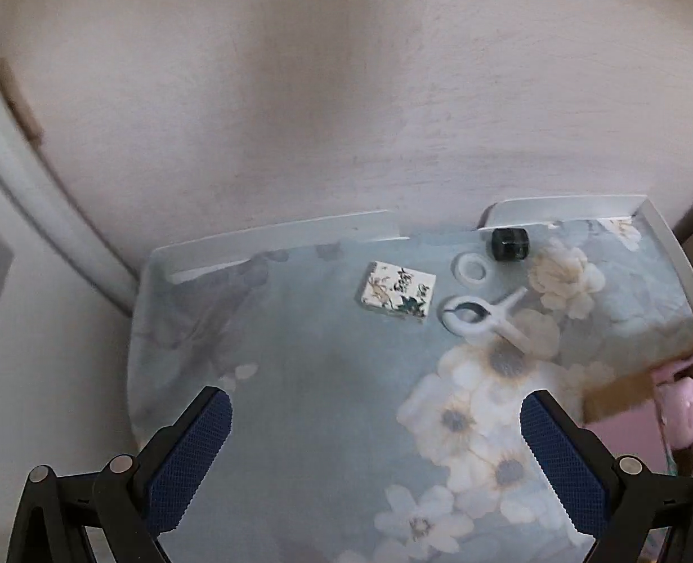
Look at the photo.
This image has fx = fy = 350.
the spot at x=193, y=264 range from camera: 34 centimeters
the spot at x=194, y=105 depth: 21 centimeters
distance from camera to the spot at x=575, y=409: 23 centimeters
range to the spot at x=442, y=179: 29 centimeters
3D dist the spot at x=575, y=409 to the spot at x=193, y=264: 39 centimeters
